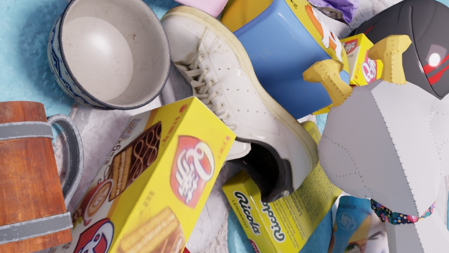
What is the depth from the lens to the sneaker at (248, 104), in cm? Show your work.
Edge pixels: (167, 12), (298, 188)
True size parallel to the image plane ≈ 23.7 cm
Apparent size = √((298 − 167)² + (188 − 12)²) = 219 px
Focal length ≈ 490 px
Distance from the camera = focal length × true size / apparent size = 490 × 23.7 / 219 = 53.0 cm
